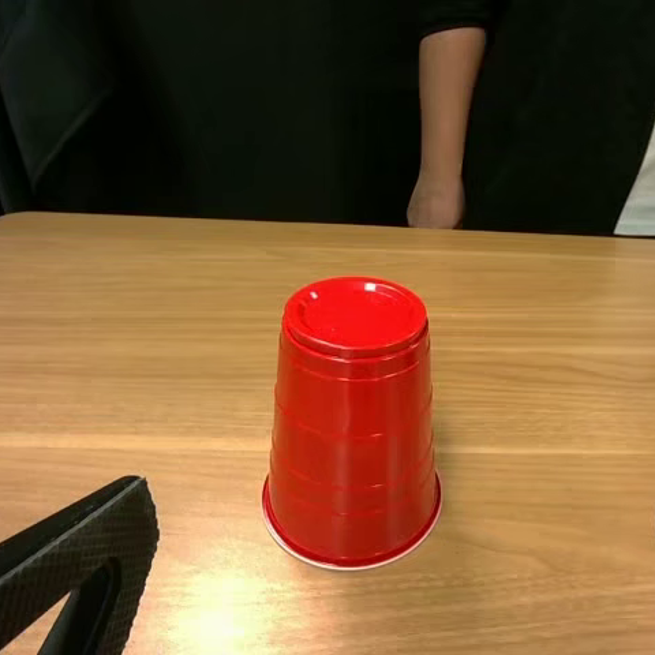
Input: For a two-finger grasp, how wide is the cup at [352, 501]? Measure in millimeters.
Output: 70
